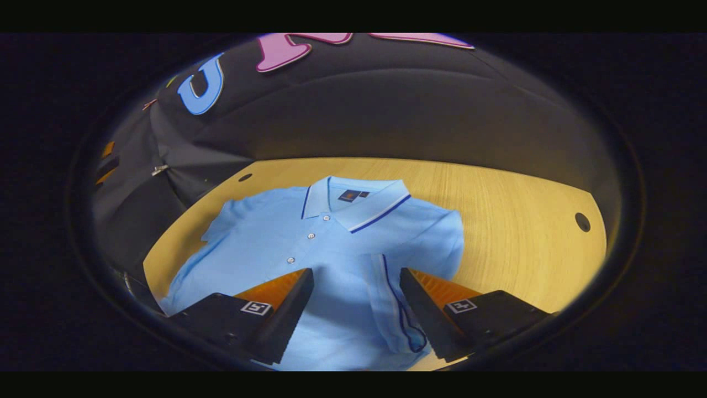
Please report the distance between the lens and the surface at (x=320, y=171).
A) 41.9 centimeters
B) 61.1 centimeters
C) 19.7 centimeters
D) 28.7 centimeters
A) 41.9 centimeters
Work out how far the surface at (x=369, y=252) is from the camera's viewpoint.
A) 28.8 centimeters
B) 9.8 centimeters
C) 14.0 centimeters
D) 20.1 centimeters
D) 20.1 centimeters
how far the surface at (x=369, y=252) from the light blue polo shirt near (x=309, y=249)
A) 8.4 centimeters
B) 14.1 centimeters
A) 8.4 centimeters
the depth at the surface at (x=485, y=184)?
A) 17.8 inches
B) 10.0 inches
B) 10.0 inches
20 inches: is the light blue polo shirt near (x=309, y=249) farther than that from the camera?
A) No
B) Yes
A) No
